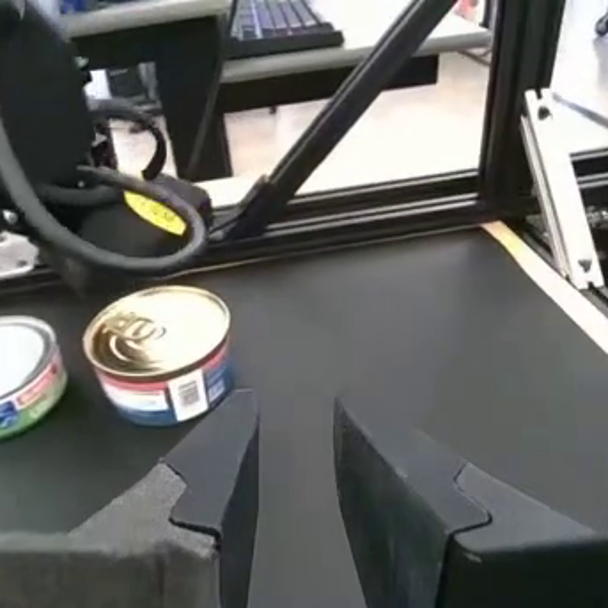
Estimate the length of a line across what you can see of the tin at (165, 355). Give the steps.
Real size ≈ 7.8 cm
Edge pixels: (90, 359), (228, 352)
Size in the image = √((228 − 90)² + (359 − 352)²) = 138 px
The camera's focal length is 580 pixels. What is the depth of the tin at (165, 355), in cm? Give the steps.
Depth = focal length × real size / size in the image = 580 × 7.8 / 138 = 32.8 cm
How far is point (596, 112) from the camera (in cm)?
283.7
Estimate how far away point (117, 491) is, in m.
0.30
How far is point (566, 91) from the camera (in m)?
3.16
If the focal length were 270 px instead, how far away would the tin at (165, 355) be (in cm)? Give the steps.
Depth = focal length × real size / size in the image = 270 × 7.8 / 138 = 15.3 cm
